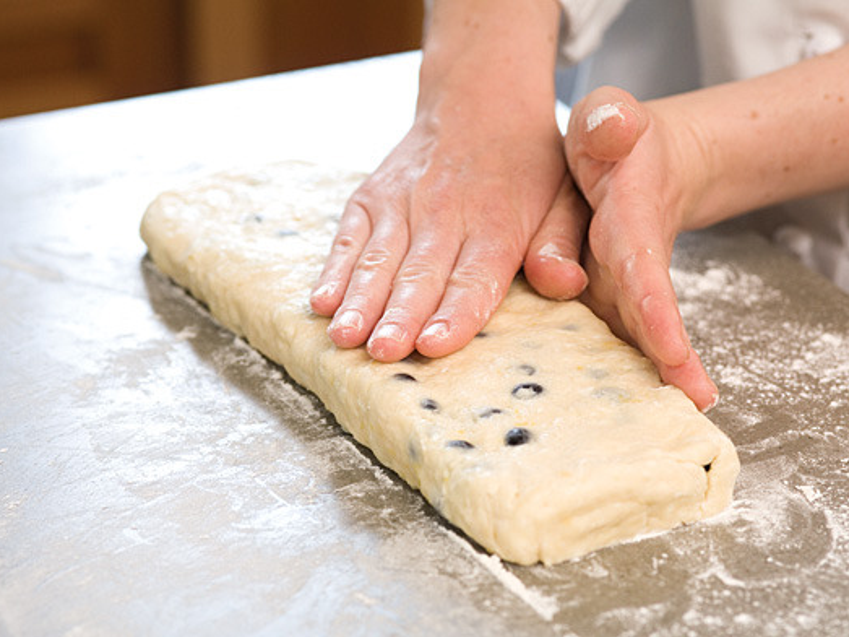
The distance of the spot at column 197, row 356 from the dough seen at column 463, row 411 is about 19.1cm.
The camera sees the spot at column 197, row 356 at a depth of 96.2cm.
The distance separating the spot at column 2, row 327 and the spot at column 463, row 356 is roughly 28.1cm.
